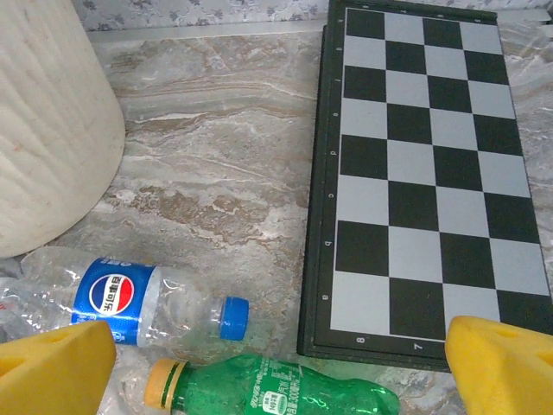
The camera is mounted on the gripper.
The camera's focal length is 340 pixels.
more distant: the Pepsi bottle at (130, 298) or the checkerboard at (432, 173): the checkerboard
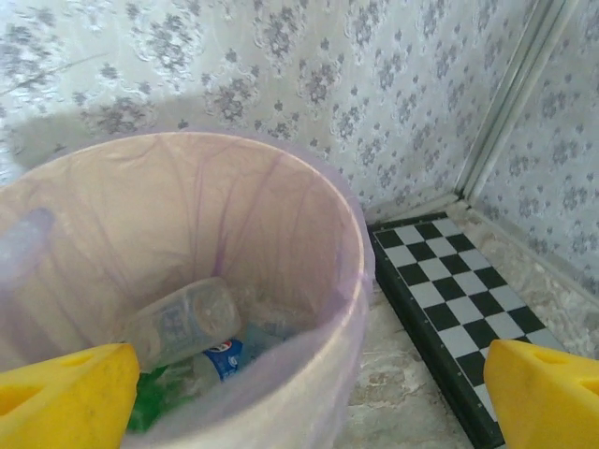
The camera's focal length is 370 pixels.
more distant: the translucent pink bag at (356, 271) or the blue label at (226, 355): the blue label
